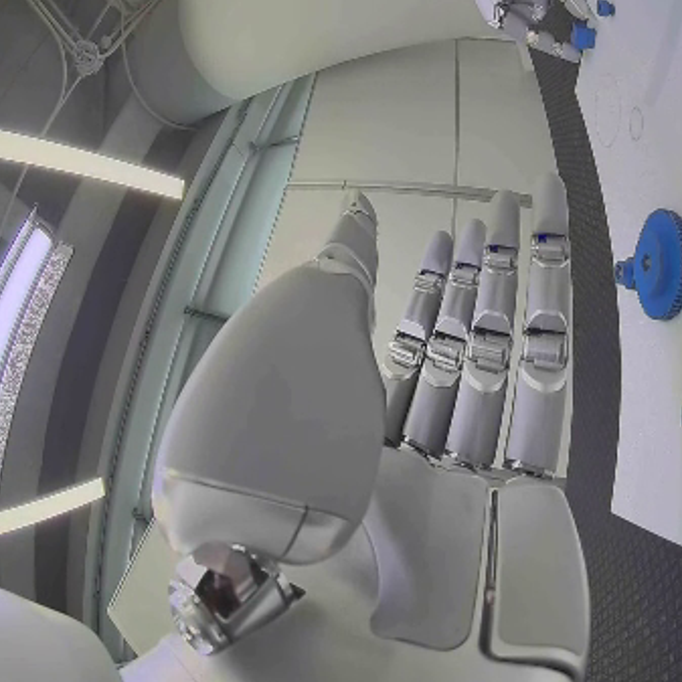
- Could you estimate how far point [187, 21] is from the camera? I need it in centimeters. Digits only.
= 92.4
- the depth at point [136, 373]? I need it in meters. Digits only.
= 1.682
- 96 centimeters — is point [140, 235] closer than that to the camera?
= No
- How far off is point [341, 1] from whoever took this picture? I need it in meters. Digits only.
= 0.830
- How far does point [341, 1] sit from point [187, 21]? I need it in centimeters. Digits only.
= 87.6
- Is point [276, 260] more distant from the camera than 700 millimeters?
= Yes
